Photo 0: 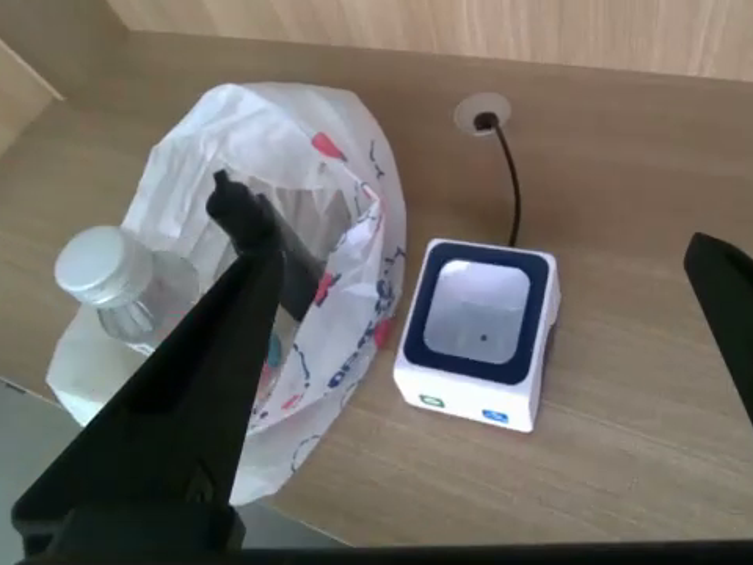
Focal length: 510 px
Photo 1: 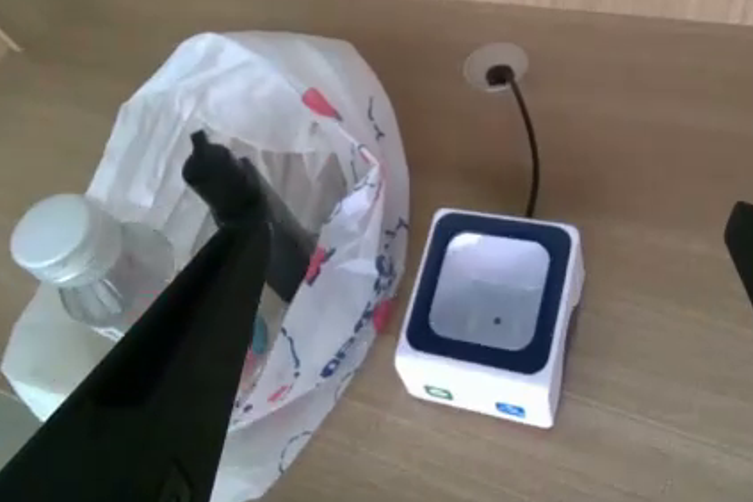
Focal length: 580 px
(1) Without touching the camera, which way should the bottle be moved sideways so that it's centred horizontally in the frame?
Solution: right
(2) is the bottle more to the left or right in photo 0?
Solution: left
